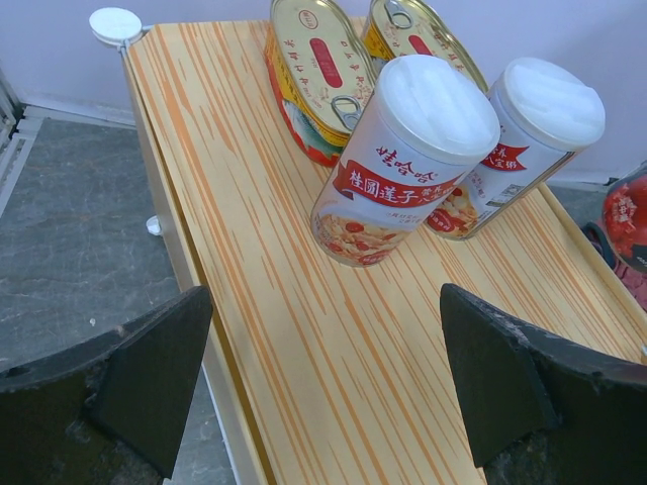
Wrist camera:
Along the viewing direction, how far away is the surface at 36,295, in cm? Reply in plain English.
The surface at 36,295 has a depth from the camera of 49.6 cm.
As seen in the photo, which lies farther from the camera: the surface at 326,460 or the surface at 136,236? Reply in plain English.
Between the surface at 326,460 and the surface at 136,236, the one lying at greater depth is the surface at 136,236.
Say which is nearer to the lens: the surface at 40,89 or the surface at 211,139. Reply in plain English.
Of the surface at 40,89 and the surface at 211,139, the lower depth value goes to the surface at 211,139.
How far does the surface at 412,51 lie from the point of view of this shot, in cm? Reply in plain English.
The distance from the camera to the surface at 412,51 is 33.3 cm.
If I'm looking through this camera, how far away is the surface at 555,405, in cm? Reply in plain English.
The range from the camera to the surface at 555,405 is 7.3 cm.
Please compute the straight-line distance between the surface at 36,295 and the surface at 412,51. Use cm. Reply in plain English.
Measured point to point, the surface at 36,295 and the surface at 412,51 are 52.5 cm apart.
